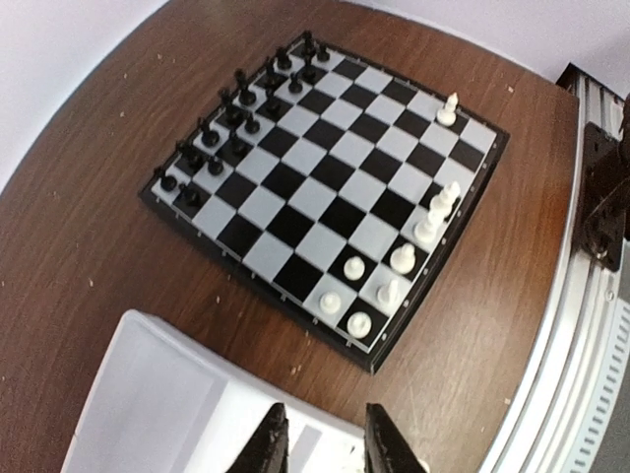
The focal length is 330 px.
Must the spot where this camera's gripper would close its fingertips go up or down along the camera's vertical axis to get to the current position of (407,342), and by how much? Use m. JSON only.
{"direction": "down", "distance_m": 0.026}

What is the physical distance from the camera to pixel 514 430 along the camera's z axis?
0.229m

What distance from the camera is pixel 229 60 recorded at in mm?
377

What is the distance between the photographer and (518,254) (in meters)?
0.280

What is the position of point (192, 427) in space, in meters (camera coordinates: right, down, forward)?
(-0.114, 0.156, 0.243)

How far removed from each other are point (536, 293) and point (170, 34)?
59.9 centimetres

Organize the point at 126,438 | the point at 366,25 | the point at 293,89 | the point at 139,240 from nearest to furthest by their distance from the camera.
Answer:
1. the point at 126,438
2. the point at 139,240
3. the point at 293,89
4. the point at 366,25

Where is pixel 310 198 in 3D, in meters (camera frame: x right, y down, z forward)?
(-0.011, -0.042, 0.288)

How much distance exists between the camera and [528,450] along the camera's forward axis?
0.725 feet

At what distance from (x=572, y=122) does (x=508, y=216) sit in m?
0.199

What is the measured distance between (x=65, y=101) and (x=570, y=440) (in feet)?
2.593

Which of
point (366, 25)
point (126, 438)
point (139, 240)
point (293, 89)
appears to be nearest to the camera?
point (126, 438)

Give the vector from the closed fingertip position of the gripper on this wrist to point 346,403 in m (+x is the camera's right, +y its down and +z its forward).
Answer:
(0.017, 0.074, 0.155)

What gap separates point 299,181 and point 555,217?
10.51 inches

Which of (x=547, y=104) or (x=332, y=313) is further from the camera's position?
(x=547, y=104)

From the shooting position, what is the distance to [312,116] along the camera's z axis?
317 mm

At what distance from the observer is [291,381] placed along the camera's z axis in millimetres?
256

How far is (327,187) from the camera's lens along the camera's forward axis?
0.952 ft

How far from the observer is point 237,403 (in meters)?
0.249

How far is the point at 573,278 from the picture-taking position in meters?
0.268

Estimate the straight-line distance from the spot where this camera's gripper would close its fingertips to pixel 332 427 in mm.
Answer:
137

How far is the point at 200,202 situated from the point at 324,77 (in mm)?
191

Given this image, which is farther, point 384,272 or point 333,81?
point 333,81

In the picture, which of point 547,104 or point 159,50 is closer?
point 547,104

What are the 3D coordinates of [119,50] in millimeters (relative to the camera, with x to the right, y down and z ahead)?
(-341, -326, 415)

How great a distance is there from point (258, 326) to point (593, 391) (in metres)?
0.330

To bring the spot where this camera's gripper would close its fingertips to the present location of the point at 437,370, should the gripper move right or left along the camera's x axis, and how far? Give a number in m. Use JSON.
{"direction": "right", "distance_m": 0.094}
